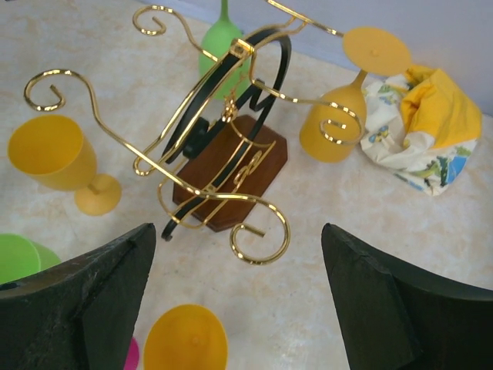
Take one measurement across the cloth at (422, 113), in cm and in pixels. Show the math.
Actual span ≈ 20.5 cm
Endpoints: (388, 169), (447, 75)
Apparent span = √((447 - 388)² + (169 - 75)²) = 111 px
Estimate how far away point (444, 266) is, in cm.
50.4
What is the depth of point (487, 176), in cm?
57.9
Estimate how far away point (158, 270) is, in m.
0.464
